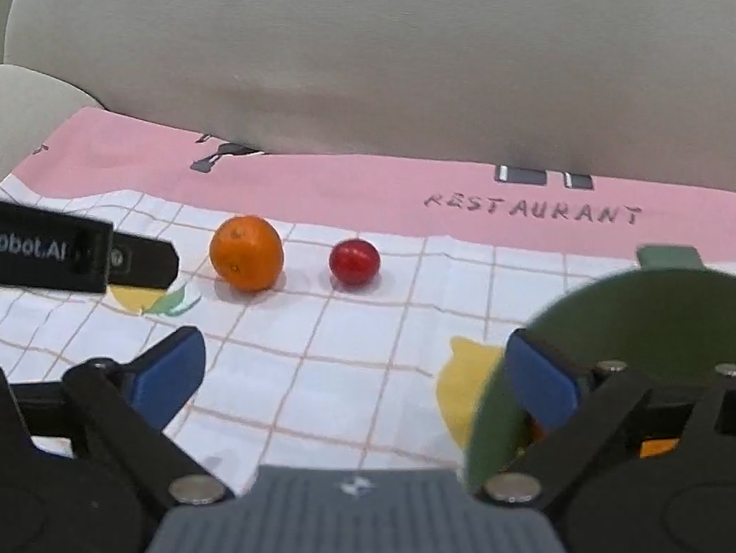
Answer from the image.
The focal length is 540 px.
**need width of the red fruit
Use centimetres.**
The real-world width of the red fruit is close to 3.2 centimetres.

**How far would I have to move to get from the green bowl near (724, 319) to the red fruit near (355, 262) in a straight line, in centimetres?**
The segment joining the green bowl and the red fruit has a length of 21.3 centimetres.

